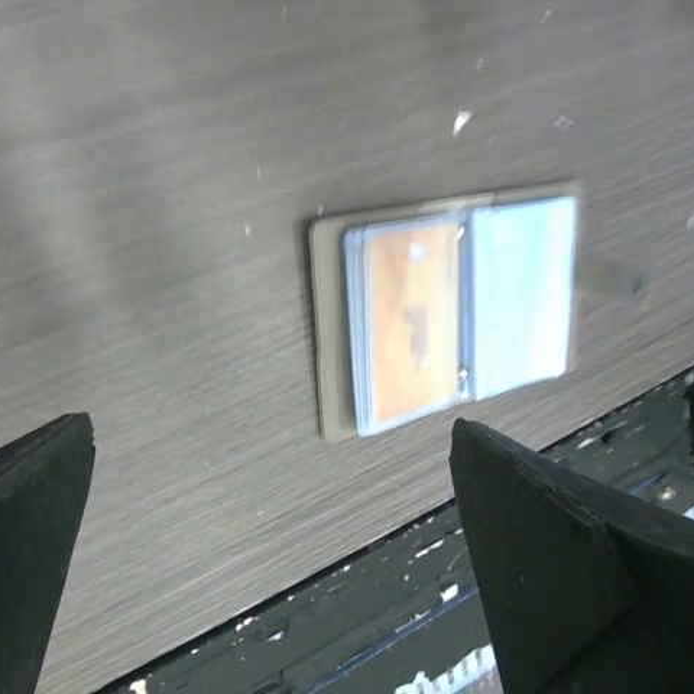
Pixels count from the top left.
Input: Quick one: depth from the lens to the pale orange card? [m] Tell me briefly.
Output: Somewhere near 0.280 metres.
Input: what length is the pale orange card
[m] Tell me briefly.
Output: 0.086 metres.
